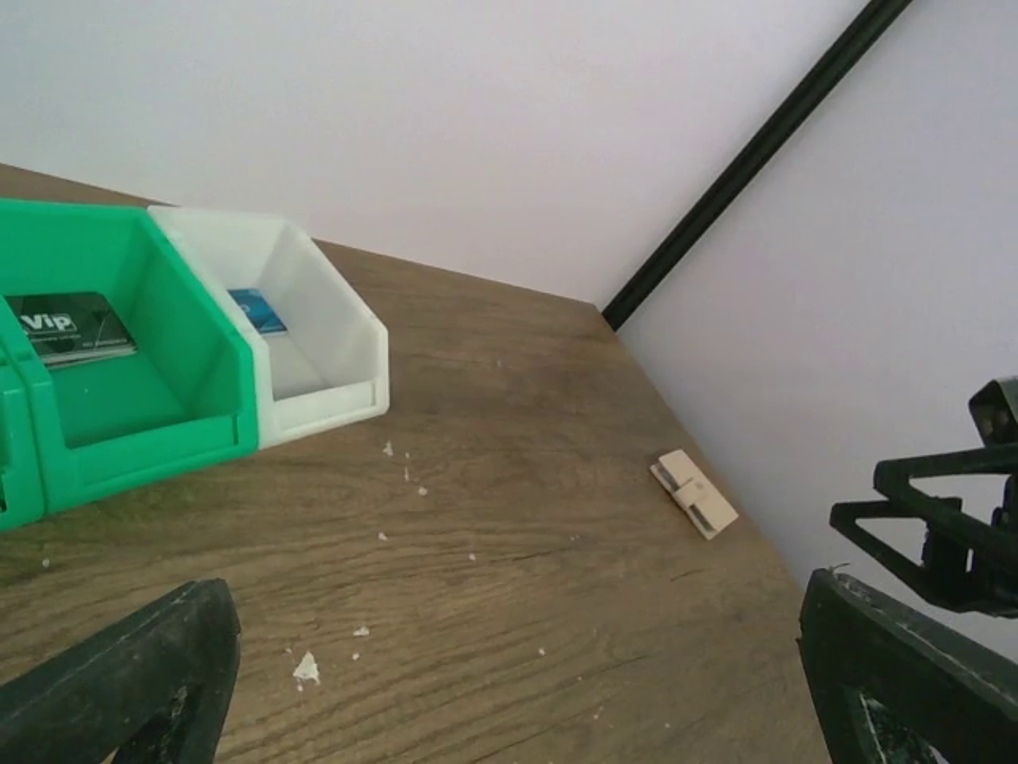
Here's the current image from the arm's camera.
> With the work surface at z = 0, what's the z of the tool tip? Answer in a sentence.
I'd estimate 27.9 centimetres.
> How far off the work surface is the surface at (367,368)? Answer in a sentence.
Its height is 4.6 centimetres.
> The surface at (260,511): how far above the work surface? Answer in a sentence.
It's 0.0 centimetres up.
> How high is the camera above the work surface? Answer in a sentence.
It's 35.0 centimetres up.
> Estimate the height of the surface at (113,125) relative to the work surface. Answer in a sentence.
Its height is 5.7 centimetres.
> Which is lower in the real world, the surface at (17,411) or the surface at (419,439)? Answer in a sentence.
The surface at (419,439) is lower.
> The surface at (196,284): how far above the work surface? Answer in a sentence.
Its height is 7.5 centimetres.
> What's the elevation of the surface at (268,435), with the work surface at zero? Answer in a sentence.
It's 3.3 centimetres up.
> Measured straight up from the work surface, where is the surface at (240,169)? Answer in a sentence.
It's 5.2 centimetres up.
